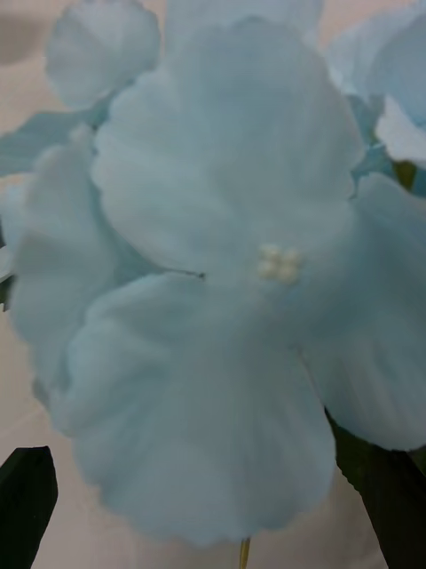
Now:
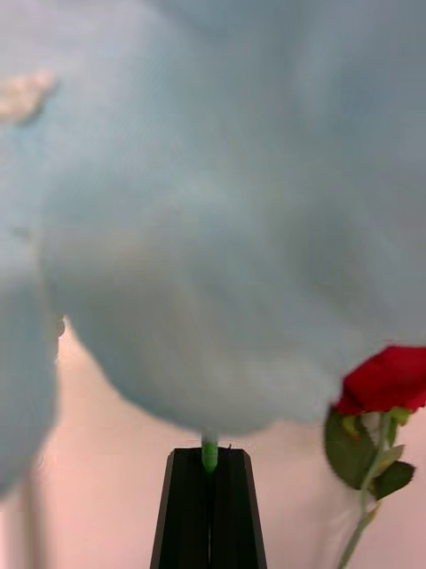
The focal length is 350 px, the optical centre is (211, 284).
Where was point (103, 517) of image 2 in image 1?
out of view
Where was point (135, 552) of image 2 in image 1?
out of view
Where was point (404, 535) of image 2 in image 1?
out of view
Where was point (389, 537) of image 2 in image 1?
out of view
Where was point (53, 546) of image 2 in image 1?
out of view
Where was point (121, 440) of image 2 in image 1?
out of view
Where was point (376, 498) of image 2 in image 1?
out of view
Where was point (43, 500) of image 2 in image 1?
out of view
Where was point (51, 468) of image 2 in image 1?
out of view
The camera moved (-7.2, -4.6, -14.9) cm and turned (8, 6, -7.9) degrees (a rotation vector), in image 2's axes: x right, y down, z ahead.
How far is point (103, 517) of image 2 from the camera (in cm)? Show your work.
Same point in image 1: out of view, so can't triangulate
Estimated depth: about 25.4 cm
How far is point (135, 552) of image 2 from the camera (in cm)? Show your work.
Same point in image 1: out of view, so can't triangulate
Estimated depth: about 25.4 cm
